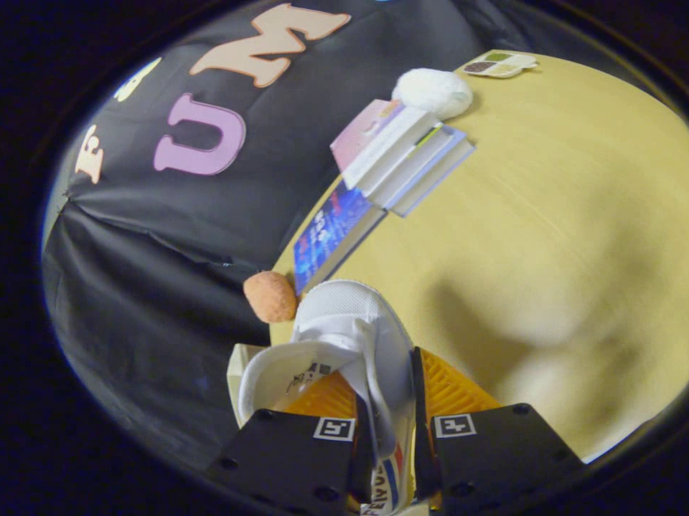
**Question:** Point to a blue book, then give the depth in cm.
**Answer:** [329, 236], 44 centimeters

**Question:** From the spot at pixel [378, 288], how far is the spot at pixel [506, 272] (cm)? Digits only.
**Answer:** 19

**Question:** Locate a white fluffy ball and estimate the distance from the camera (cm).
**Answer:** [433, 92], 26 centimeters

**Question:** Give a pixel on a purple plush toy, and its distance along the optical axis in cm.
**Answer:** Not in this picture.

**Question:** Is there an orange ball in view?
**Answer:** Yes.

